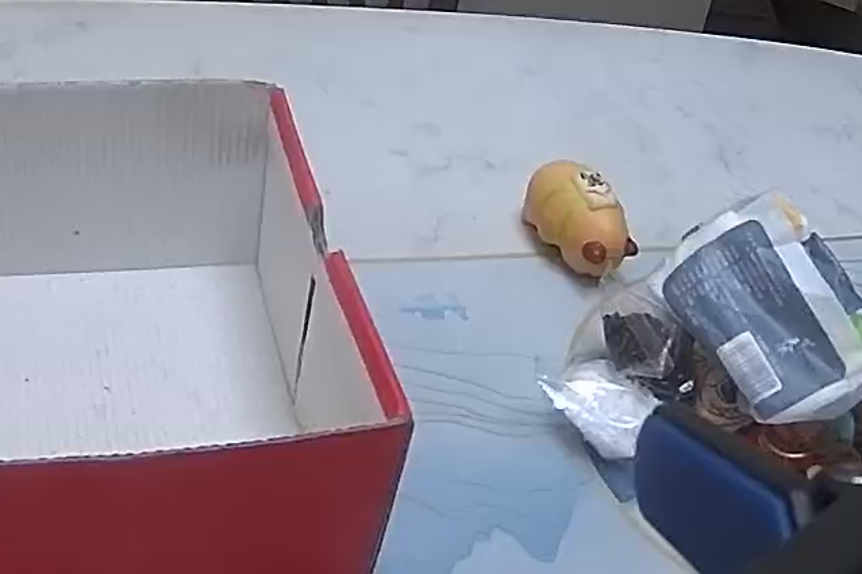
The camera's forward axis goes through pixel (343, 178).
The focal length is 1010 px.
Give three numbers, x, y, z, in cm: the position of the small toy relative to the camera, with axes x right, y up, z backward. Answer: (13.9, -1.8, -53.4)
